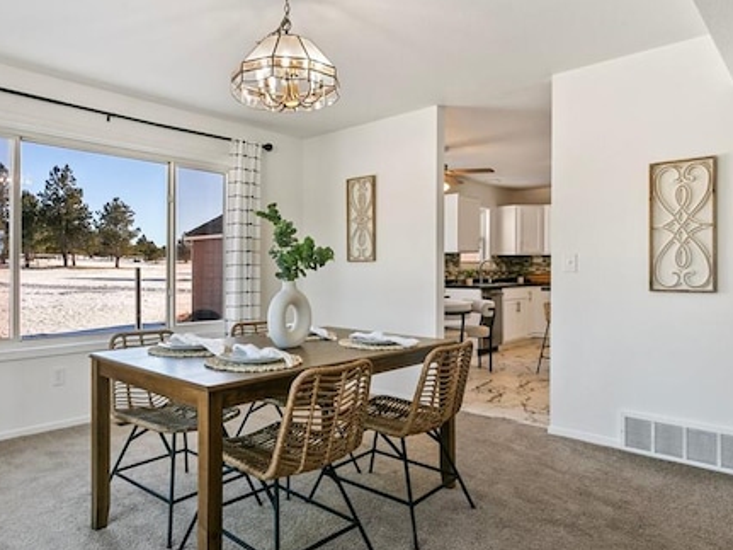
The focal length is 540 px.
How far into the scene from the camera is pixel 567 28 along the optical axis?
306 centimetres

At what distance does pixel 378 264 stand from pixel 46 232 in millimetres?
2691

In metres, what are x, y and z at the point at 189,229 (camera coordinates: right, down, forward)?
(-1.54, -0.40, 4.51)

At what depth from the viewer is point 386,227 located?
15.7ft

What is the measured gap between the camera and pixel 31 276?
3509mm

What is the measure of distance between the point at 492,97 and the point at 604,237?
1406 millimetres

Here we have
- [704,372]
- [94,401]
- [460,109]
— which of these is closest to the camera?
[94,401]

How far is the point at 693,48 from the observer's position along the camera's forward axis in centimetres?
327

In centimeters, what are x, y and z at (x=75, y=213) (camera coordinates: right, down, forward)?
(-215, -45, 375)

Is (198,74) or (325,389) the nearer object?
(325,389)

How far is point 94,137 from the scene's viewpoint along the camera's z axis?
12.2 ft

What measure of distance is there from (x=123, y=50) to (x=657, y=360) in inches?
146

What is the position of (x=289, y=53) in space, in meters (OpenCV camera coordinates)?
(-0.34, -0.95, 2.28)

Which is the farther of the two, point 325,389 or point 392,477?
point 392,477

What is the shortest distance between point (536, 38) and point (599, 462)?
96.6 inches

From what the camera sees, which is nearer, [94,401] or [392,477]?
[94,401]

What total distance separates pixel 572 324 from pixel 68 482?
3.20 meters

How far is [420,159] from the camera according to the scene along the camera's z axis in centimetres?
458

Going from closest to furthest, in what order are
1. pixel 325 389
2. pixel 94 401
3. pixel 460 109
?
pixel 325 389 → pixel 94 401 → pixel 460 109

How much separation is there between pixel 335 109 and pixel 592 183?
2.04 meters

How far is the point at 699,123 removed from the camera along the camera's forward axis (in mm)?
3279

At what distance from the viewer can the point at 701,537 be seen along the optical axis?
2.39m

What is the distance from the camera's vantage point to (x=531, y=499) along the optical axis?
8.83 ft
